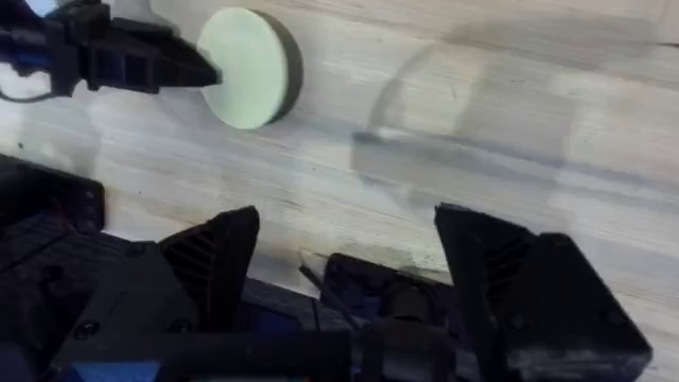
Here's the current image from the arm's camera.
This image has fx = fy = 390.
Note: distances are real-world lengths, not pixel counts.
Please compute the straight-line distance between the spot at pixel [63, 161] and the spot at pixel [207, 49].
Approximately 10.3 inches.

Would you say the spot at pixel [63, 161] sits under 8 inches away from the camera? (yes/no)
no

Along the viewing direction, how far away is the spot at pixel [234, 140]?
Maybe 16.8 inches.

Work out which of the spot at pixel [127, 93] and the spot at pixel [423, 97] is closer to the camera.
the spot at pixel [423, 97]

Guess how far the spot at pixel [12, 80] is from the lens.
Around 18.2 inches.

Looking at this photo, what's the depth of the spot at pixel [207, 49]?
It's about 15.2 inches away.

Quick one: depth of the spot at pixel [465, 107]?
About 14.5 inches from the camera.

